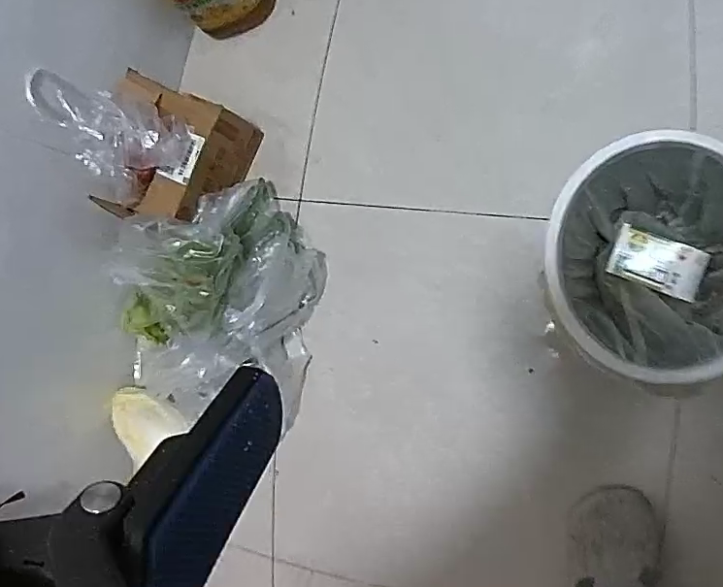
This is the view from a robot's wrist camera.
How much distance separates the camera from pixel (398, 408)? -> Maybe 85.4 cm.
How much distance separates the camera from pixel (149, 89)? -> Maybe 85.3 cm.
How much distance separates the camera from pixel (17, 86)? -> Maybe 68.3 cm.
How much distance separates the camera from pixel (541, 115)? -> Maybe 80.0 cm.
How much distance separates the camera from pixel (89, 227)? -> Maybe 86.3 cm.
How much distance separates the camera from pixel (596, 176)? -> Maybe 54.6 cm.
Please report the distance between the lens and pixel (555, 440). -> Pixel (555, 440) sits about 77.6 cm away.
